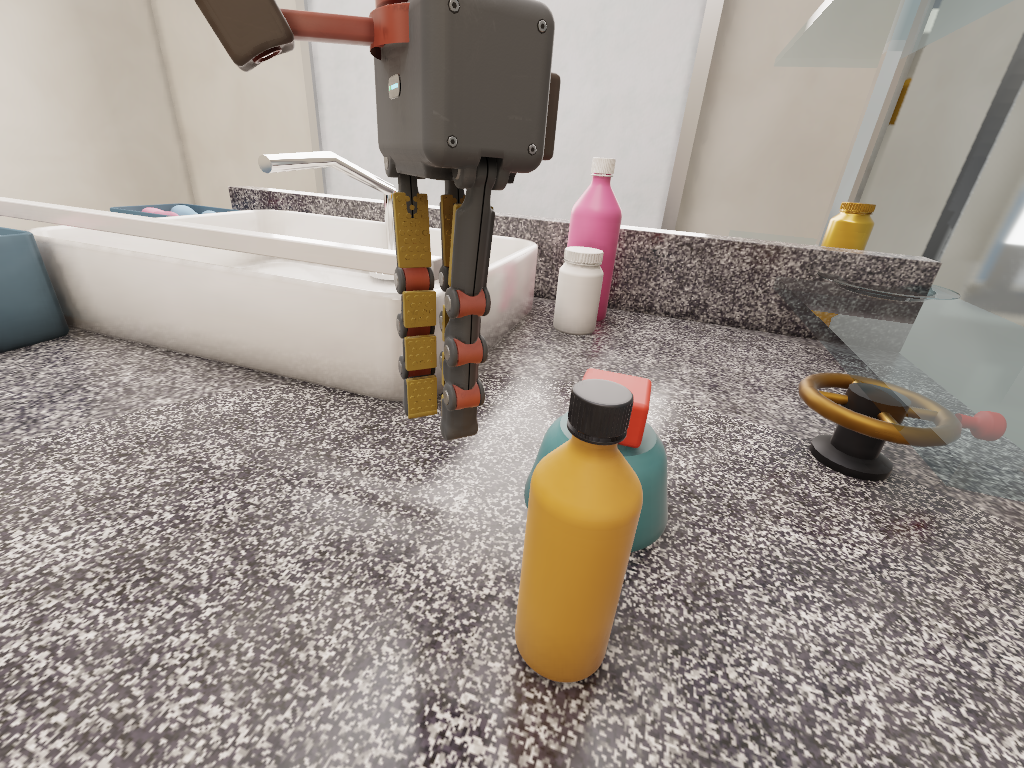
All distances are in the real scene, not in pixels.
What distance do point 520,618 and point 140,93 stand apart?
9.732 ft

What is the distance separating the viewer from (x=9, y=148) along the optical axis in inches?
68.56

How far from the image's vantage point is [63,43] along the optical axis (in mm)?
1830

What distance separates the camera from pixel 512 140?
17.7cm

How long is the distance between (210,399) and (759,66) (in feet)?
6.177

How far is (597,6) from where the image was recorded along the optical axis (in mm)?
1518

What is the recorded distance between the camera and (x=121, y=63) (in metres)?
2.027

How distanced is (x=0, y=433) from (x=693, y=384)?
28.11 inches

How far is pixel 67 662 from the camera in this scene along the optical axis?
0.230 meters

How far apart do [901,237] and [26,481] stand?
155.9cm

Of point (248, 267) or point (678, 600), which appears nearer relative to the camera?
point (678, 600)

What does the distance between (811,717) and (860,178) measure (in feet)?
5.367

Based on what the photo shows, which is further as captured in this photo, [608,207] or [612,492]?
[608,207]

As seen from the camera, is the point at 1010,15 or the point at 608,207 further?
the point at 1010,15

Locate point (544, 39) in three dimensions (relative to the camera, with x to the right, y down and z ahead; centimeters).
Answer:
(1.2, -12.7, 16.7)

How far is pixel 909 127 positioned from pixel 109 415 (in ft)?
5.636

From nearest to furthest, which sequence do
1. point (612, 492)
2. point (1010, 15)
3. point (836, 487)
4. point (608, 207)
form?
point (612, 492) → point (836, 487) → point (608, 207) → point (1010, 15)

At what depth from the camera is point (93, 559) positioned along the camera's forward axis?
0.286 m

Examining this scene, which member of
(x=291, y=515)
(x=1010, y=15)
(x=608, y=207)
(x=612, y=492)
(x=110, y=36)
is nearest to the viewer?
(x=612, y=492)

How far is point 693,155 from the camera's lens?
1668mm

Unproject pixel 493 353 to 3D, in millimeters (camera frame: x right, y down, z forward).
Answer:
(-26, -43, 639)

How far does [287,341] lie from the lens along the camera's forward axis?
1.644 feet

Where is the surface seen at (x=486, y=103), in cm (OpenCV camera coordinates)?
(-0.9, -10.4, 16.7)
